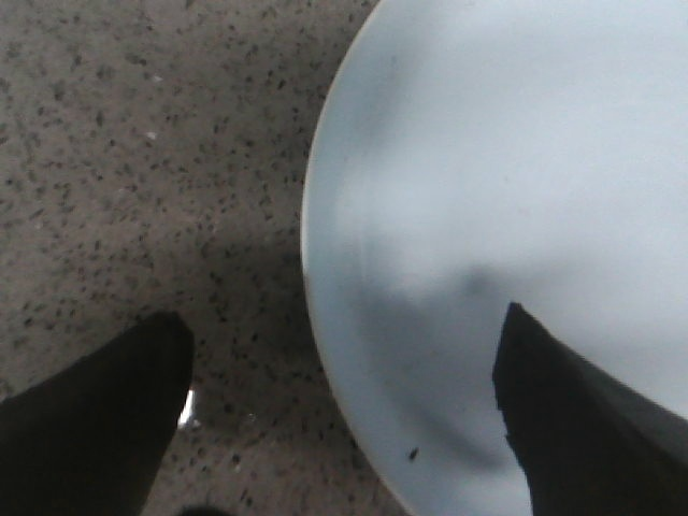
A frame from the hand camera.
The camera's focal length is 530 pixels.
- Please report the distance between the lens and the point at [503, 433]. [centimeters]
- 14.2cm
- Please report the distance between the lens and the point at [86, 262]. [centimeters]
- 14.3cm
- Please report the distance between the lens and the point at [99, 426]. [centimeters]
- 8.0cm
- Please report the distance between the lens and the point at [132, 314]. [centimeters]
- 14.3cm
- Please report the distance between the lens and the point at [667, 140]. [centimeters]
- 14.8cm
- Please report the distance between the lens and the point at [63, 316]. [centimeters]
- 14.2cm
